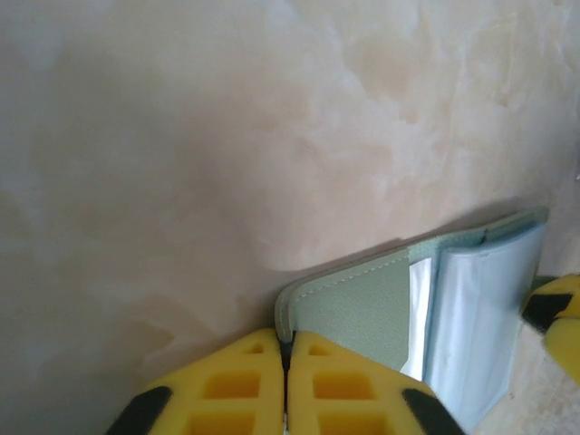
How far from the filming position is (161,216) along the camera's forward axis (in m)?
0.070

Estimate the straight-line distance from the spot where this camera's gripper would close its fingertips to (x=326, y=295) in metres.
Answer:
0.018

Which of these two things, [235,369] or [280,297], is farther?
[280,297]

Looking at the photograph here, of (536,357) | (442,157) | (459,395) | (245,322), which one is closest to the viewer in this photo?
(245,322)

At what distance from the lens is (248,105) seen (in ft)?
0.245

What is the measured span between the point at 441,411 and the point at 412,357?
83 millimetres

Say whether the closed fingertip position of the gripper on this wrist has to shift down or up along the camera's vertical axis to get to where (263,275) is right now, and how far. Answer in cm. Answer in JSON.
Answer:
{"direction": "up", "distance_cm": 2.1}

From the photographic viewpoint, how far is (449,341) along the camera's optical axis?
0.136 m

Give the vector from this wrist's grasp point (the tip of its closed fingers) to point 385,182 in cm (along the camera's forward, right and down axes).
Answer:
(1.3, 2.9, -4.6)

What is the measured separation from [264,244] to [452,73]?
0.083 metres

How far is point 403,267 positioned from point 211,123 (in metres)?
0.078

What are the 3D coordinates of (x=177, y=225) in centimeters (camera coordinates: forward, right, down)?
(7.2, -2.2, 0.1)

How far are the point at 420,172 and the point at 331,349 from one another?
0.066 meters

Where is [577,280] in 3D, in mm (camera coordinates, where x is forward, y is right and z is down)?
(166, 138, 28)

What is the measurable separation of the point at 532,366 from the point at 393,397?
9.81 inches

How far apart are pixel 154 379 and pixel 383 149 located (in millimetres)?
83

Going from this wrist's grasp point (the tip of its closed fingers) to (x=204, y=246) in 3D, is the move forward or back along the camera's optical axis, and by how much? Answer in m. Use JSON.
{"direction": "back", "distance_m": 0.017}

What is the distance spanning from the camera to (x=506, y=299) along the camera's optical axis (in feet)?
0.509

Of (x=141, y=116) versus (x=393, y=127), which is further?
(x=393, y=127)

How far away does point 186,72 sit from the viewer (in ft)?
0.216

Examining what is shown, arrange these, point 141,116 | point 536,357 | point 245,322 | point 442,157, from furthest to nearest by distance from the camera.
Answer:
point 536,357 → point 442,157 → point 245,322 → point 141,116

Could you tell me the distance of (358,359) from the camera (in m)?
0.074

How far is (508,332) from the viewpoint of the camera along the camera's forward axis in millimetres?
169

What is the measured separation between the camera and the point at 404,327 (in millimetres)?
123

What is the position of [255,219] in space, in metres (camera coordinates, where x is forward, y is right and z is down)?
(0.083, -0.007, 0.000)

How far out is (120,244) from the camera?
67mm

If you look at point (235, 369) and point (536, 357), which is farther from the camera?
point (536, 357)
